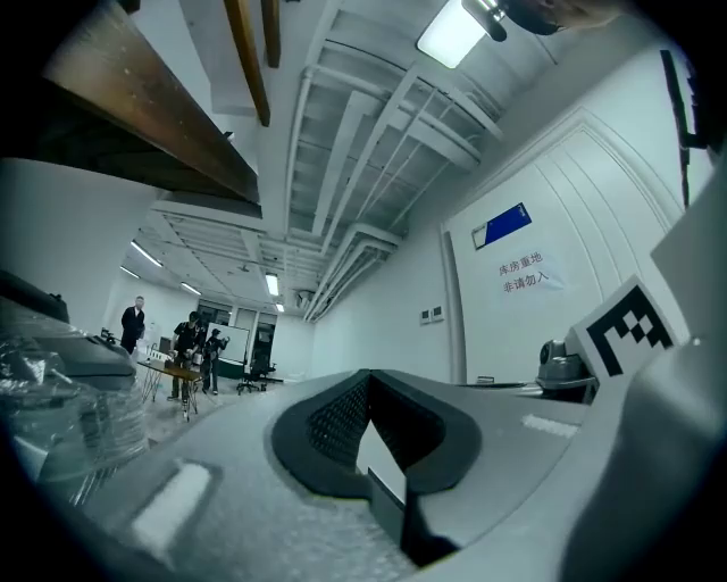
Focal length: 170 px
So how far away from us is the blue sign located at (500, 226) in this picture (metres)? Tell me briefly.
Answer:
I'd estimate 0.626 metres.
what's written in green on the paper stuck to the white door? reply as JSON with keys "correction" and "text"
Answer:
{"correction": "the writing is red, not green", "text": "库房重地 非请勿入"}
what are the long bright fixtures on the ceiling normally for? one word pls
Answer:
Lighting
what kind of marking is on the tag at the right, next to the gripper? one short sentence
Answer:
It has a black and white square fiducial pattern, like an ArUco marker.
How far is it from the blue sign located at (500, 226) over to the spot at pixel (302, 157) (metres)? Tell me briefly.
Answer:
It comes to 1.370 metres.
